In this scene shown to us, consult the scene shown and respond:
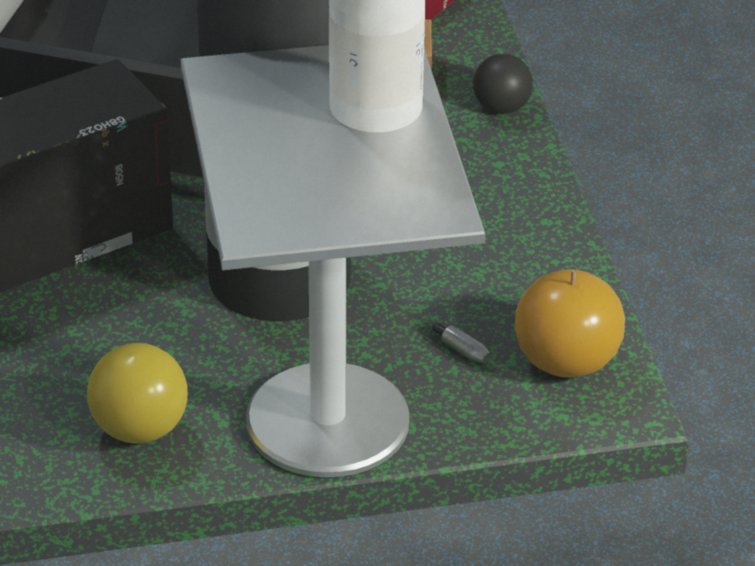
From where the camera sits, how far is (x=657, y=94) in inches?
117.70

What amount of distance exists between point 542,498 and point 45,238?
0.957m

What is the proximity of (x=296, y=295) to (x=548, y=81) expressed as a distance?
1.446 meters

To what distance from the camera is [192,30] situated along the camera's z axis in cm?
179.2

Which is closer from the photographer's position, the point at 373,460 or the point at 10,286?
the point at 373,460

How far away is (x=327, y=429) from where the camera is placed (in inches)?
60.10

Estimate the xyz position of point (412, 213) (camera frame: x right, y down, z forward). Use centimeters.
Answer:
(1.8, -3.6, 136.7)

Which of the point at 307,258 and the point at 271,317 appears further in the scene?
the point at 271,317

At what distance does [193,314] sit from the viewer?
1.617 m

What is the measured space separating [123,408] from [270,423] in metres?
0.089

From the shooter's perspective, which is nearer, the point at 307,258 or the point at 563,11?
the point at 307,258

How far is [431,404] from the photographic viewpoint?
1556mm

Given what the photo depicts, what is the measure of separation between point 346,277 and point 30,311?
0.632 ft

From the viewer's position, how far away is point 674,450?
153.9 centimetres

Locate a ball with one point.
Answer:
(502,83)

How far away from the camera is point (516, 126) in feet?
5.805

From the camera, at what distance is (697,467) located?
2520 millimetres

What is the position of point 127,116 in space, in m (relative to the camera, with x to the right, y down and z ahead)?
(-0.151, -0.100, 1.615)
